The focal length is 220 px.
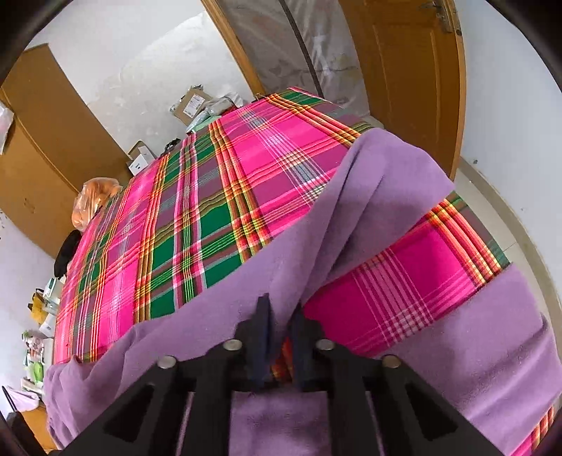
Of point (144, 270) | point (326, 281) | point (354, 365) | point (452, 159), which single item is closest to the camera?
point (354, 365)

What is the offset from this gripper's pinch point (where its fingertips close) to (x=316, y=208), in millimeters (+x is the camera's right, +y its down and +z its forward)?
(25, -62, 16)

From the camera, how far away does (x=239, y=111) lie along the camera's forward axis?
41.6 cm

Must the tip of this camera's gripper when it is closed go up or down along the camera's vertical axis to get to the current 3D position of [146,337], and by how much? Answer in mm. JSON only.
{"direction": "down", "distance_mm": 32}

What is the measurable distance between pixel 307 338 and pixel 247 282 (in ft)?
0.191

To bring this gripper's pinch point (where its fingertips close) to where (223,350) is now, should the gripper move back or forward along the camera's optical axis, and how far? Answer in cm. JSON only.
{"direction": "back", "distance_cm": 5.6}

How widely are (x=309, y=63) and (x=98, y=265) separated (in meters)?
1.656

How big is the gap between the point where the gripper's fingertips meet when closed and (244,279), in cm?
2.7

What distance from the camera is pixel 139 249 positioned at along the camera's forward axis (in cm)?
25.2

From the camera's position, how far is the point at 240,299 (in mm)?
125

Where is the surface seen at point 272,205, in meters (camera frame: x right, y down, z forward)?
(-0.006, -0.038, 0.197)

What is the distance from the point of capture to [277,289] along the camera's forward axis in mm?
116

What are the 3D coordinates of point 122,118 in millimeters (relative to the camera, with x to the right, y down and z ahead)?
(-1010, -826, 927)

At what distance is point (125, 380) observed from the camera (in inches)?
4.53

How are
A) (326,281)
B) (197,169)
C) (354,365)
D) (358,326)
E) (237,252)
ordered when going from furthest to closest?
(197,169) → (237,252) → (326,281) → (358,326) → (354,365)

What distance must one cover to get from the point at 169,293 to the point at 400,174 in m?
0.230

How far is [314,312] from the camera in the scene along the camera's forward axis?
0.130 meters

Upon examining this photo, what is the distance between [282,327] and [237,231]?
112mm

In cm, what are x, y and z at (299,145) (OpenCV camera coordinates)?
(2.5, -12.2, 23.9)

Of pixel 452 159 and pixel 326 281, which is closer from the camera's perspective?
pixel 326 281

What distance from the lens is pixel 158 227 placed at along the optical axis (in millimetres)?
259

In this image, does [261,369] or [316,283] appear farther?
[316,283]

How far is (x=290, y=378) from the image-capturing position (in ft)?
0.364

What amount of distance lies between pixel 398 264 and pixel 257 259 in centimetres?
9.2

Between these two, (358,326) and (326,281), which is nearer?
(358,326)

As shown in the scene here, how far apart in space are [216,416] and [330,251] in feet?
0.366

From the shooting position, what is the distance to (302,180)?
0.201 m
